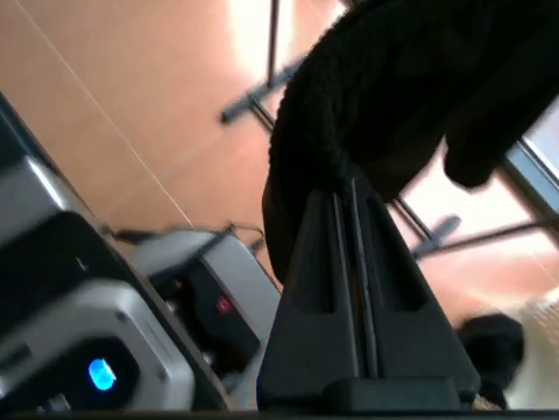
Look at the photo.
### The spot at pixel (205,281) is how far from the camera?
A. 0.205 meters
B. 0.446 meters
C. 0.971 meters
C.

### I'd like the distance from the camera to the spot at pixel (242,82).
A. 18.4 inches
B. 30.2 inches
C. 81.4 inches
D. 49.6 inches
D.

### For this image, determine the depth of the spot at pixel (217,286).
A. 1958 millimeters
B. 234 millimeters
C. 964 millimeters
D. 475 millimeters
C.

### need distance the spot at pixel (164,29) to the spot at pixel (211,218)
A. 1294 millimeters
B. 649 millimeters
B.

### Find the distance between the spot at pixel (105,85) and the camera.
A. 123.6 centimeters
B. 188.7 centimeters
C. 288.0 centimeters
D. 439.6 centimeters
A.

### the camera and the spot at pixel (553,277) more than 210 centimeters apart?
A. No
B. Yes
A.

